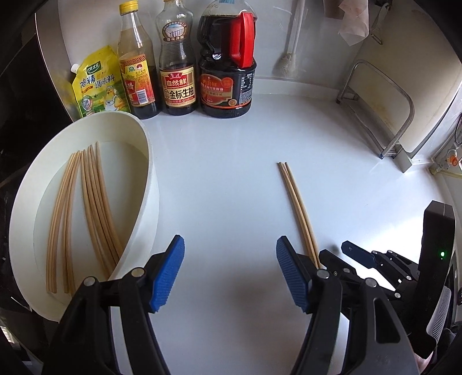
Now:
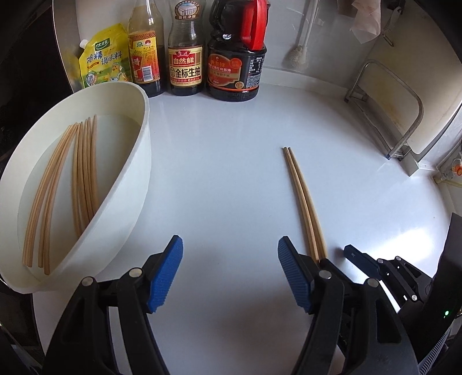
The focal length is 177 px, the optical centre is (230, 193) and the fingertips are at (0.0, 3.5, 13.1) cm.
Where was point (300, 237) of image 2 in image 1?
[297, 237]
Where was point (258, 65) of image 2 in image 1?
[249, 81]
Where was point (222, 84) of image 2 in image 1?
[216, 102]
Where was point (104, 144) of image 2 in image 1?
[110, 170]
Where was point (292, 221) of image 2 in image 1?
[289, 223]
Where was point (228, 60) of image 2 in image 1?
[219, 79]
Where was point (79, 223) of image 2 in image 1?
[101, 254]
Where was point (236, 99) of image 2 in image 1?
[231, 115]
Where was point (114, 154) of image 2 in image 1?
[122, 181]
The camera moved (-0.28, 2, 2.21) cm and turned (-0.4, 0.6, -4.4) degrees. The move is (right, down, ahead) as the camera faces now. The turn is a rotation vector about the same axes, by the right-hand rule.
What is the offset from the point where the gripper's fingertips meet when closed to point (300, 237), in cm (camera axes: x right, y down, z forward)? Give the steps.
In image 1: (297, 237)
Lens distortion: too large to triangulate
Depth by eye ~ 17.5 cm
Right of the camera ~ 7.5 cm
Down from the camera ~ 4.7 cm
Offset = (right, down, depth) - fingertips = (7.5, 4.7, 17.5) - (0.0, 3.5, 13.1) = (7.5, 1.2, 4.4) cm
Between the fingers? no
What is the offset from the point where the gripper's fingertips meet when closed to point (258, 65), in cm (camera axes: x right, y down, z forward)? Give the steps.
In image 1: (249, 81)
Lens distortion: too large to triangulate
Depth by eye ~ 23.2 cm
Right of the camera ~ 4.6 cm
Down from the camera ~ -21.0 cm
Offset = (right, down, depth) - fingertips = (4.6, -21.0, 23.2) - (0.0, 3.5, 13.1) = (4.6, -24.5, 10.1) cm
Between the fingers? no
